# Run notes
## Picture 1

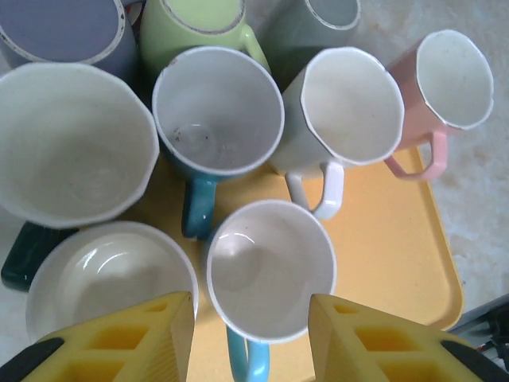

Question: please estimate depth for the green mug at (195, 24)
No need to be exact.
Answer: 8 inches

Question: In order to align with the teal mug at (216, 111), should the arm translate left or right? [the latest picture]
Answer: left

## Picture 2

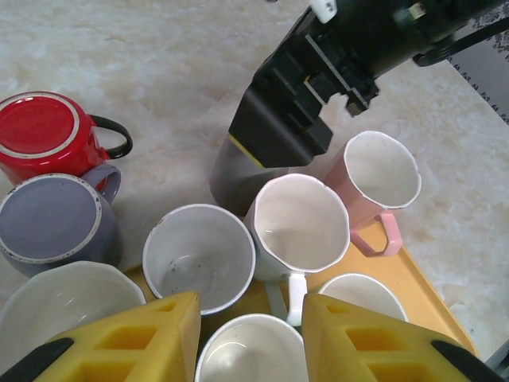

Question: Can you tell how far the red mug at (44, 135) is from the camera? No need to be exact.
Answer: 10 inches

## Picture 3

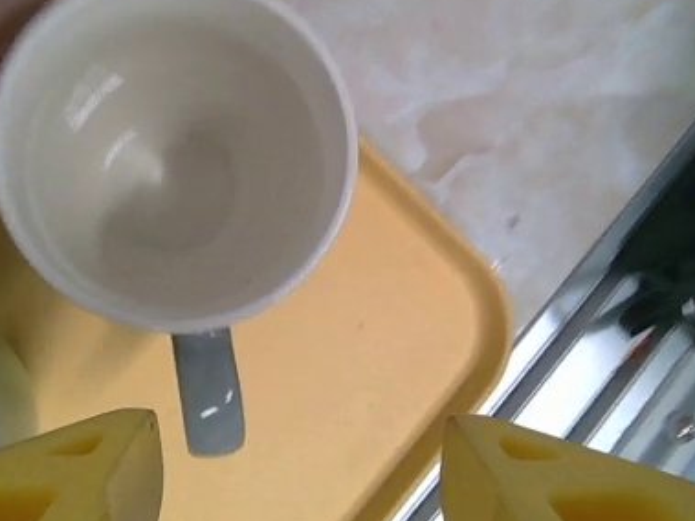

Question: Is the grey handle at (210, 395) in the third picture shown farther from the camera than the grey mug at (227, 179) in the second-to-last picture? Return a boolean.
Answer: false

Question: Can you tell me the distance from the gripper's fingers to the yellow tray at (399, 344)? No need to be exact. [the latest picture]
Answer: 7 inches

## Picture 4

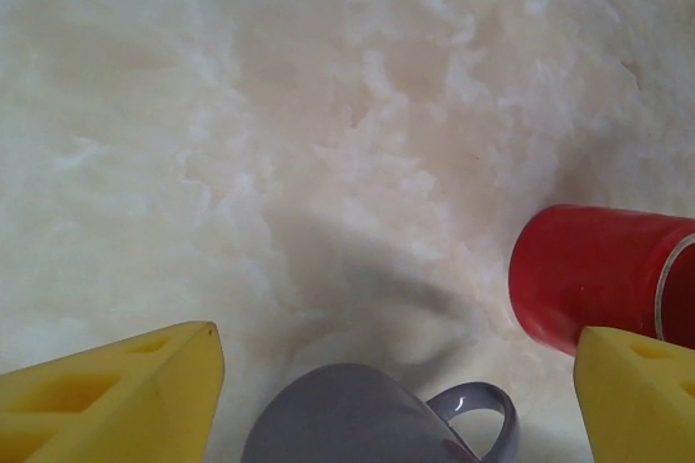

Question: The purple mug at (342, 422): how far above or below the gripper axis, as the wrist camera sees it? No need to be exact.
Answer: down 4 inches

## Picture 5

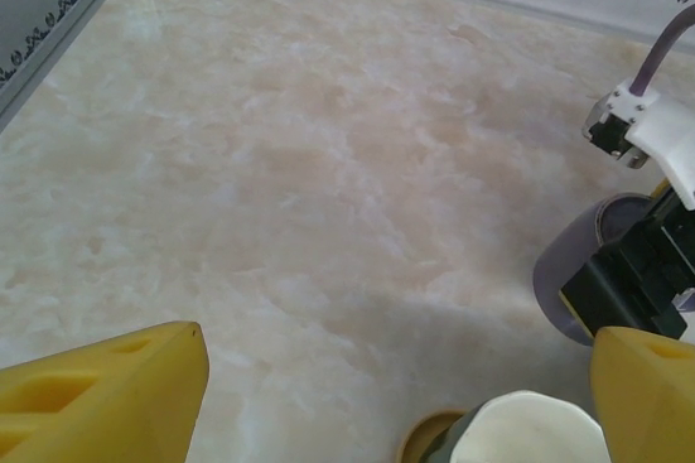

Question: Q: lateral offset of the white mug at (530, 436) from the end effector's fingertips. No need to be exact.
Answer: right 2 inches

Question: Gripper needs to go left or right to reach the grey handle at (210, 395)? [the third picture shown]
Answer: left

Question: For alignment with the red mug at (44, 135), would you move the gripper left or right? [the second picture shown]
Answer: left

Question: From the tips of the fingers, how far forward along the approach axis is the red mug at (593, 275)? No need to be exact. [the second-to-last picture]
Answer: 5 inches

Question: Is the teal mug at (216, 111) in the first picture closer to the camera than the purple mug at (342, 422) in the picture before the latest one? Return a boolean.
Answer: false

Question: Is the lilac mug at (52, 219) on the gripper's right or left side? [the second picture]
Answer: left

